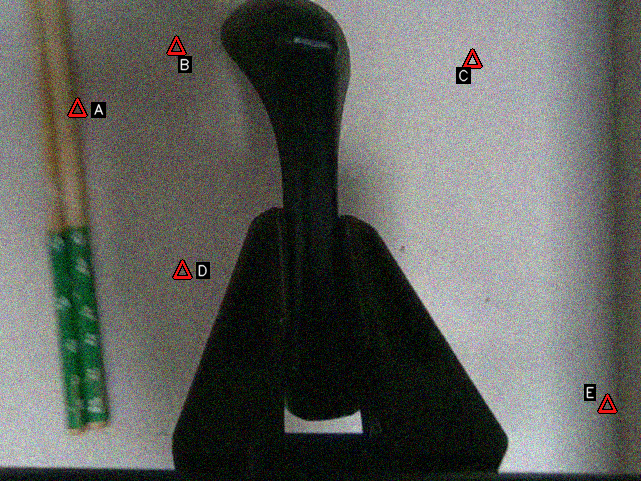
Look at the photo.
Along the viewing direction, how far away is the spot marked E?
approximately 7.3 inches
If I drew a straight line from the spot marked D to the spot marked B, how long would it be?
approximately 3.5 inches
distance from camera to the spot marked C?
approximately 7.4 inches
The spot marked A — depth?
approximately 6.4 inches
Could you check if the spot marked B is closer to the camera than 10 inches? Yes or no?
yes
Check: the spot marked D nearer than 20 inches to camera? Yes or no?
yes
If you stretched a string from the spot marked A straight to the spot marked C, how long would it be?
approximately 6.4 inches
